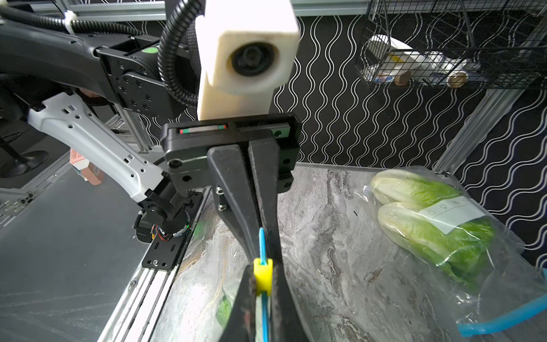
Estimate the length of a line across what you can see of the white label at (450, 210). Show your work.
Real span ≈ 5.2 cm
Endpoints: (445, 199), (458, 225)
Apparent span = √((458 - 445)² + (225 - 199)²) = 29 px
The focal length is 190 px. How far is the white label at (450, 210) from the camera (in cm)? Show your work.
Distance from the camera = focal length × real span / apparent span = 190 × 5.2 / 29 = 34.1 cm
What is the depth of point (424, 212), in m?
0.38
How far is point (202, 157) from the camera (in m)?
0.13
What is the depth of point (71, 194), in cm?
55.7
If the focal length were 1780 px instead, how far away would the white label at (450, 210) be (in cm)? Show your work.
Distance from the camera = focal length × real span / apparent span = 1780 × 5.2 / 29 = 319.2 cm
